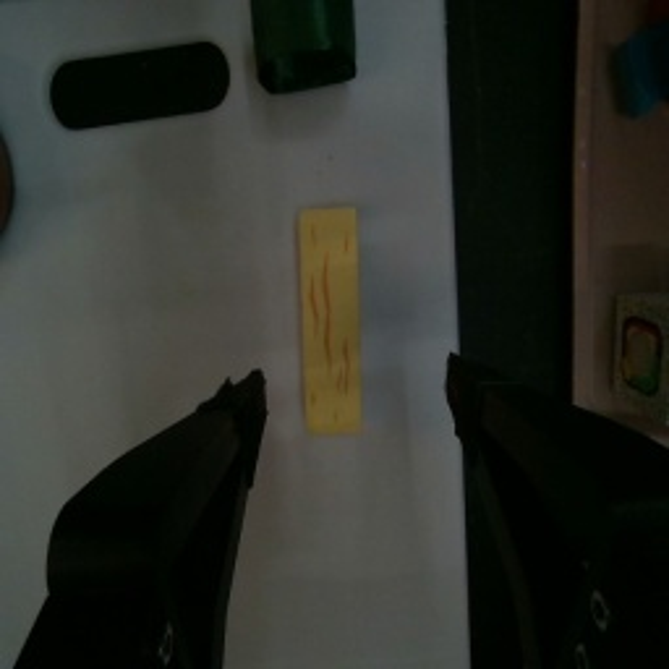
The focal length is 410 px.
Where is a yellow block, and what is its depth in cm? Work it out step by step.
Pixel: (330, 325)
Opposite edges: (301, 320), (359, 320)
Span in pixels = 359 − 301 = 58 px
True span ≈ 2.8 cm
Distance = focal length × true span / span in pixels = 410 × 2.8 / 58 = 19.8 cm
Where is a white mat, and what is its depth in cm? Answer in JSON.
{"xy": [158, 288], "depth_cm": 20.1}
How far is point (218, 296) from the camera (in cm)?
20.2
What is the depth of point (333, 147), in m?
0.197
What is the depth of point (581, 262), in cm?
19.8
